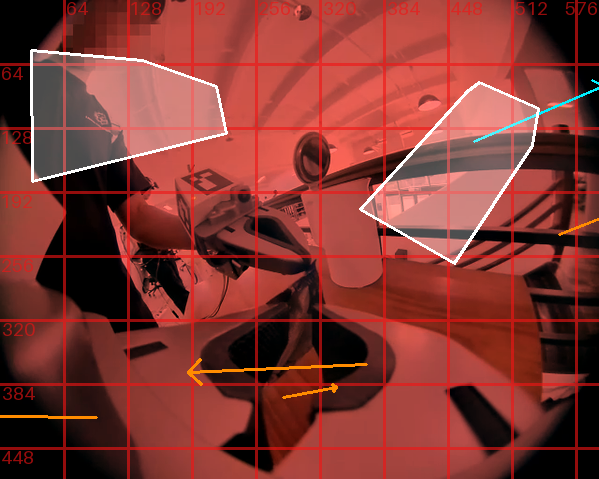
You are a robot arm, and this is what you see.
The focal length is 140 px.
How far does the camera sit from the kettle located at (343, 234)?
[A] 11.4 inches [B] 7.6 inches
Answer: A
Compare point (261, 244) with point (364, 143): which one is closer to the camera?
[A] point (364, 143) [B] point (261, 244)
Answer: B
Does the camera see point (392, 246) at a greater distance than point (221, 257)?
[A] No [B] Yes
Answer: B
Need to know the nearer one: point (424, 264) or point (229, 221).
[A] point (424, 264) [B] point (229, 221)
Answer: B
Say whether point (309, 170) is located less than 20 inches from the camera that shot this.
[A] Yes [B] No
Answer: A
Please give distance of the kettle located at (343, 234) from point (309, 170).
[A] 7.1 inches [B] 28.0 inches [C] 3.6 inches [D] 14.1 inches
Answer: A
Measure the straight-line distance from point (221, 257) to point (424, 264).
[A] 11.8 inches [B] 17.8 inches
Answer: B
